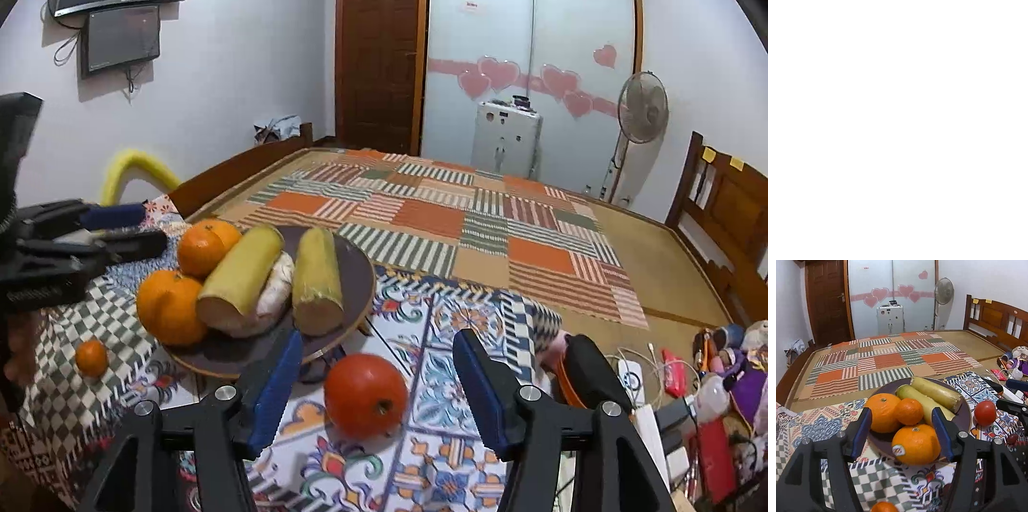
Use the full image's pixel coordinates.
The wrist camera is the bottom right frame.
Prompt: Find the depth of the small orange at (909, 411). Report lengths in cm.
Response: Approx. 15.1 cm.

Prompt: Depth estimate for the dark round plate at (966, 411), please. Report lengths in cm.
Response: Approx. 20.3 cm.

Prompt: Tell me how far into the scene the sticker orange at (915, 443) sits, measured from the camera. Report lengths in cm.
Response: Approx. 12.5 cm.

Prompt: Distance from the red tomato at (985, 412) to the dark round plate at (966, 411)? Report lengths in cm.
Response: Approx. 3.5 cm.

